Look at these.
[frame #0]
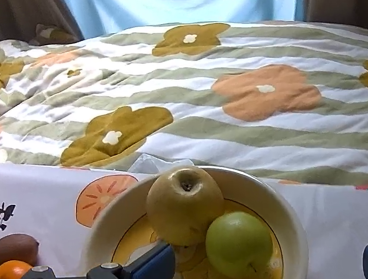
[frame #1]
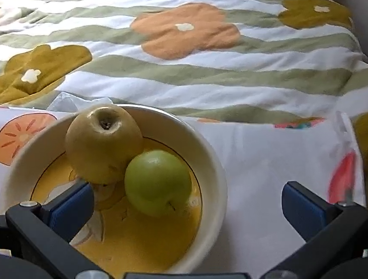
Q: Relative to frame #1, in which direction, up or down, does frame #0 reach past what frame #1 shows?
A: Up.
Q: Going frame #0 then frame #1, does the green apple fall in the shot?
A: No.
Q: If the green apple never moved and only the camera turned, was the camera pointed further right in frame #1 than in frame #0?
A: Yes.
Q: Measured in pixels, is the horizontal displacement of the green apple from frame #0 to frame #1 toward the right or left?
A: Left.
